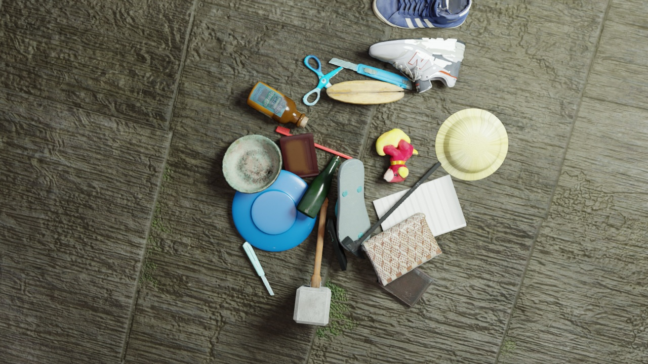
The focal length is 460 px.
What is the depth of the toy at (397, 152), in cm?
118.4
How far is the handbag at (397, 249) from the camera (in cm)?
119.4
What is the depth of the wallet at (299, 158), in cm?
120.5
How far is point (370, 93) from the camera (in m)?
1.148
